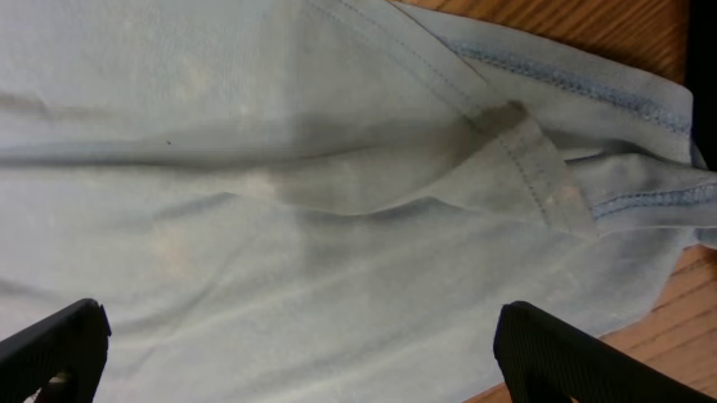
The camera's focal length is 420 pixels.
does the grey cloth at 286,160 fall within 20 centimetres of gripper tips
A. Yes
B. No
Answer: A.
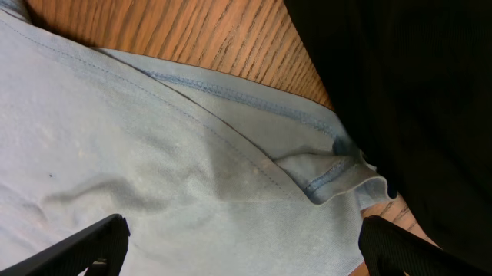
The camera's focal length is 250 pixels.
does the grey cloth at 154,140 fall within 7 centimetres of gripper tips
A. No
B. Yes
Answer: A.
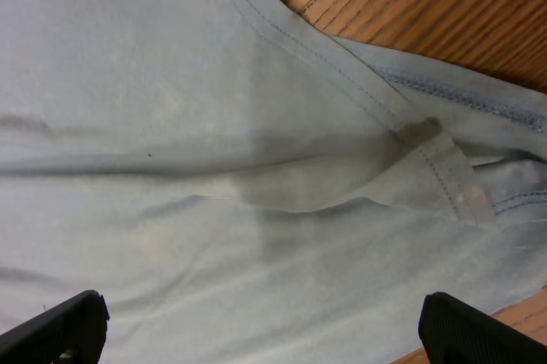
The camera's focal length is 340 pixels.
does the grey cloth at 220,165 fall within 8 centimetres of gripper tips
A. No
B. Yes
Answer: A.
